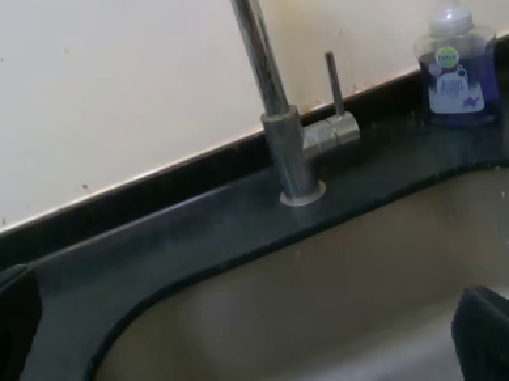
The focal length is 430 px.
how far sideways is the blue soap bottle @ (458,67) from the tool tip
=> right by 17.1 centimetres
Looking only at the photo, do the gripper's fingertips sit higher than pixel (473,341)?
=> yes
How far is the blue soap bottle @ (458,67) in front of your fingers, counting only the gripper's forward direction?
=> ~30.9 centimetres
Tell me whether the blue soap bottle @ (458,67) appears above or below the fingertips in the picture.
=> above
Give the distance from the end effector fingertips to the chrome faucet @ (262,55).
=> ~26.4 centimetres
